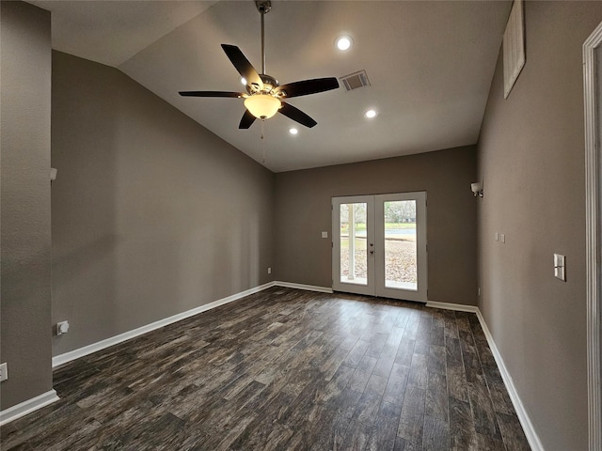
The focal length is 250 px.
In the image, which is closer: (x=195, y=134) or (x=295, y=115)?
(x=295, y=115)

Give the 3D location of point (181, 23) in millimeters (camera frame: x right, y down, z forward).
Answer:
(-1180, -1995, 2455)

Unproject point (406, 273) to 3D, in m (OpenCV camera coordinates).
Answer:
(1.97, 0.90, 4.63)

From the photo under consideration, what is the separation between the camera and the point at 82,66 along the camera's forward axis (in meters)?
2.81

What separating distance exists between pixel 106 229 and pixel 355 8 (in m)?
3.52

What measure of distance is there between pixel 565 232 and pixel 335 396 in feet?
6.31

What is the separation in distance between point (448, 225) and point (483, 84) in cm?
223

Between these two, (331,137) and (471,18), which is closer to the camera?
(471,18)

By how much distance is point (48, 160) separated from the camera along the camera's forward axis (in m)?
2.08

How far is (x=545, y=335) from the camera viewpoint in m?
1.46

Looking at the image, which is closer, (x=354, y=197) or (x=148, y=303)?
(x=148, y=303)

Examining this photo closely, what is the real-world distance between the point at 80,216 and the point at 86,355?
1.56 metres

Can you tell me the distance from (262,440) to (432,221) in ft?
13.3

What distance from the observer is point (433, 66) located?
2.61 m

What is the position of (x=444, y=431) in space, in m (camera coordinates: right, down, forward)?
(0.99, 1.42, 1.72)

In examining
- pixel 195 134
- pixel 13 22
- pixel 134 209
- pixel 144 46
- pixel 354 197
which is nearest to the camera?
pixel 13 22

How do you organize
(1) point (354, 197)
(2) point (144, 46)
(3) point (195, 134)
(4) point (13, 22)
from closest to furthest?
1. (4) point (13, 22)
2. (2) point (144, 46)
3. (3) point (195, 134)
4. (1) point (354, 197)

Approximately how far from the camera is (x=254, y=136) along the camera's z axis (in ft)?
14.5

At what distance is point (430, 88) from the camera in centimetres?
293

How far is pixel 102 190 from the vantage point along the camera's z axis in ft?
9.77

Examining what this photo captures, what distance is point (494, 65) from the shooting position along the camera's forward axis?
8.36 ft

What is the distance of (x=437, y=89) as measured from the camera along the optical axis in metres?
2.93

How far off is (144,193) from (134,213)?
311mm
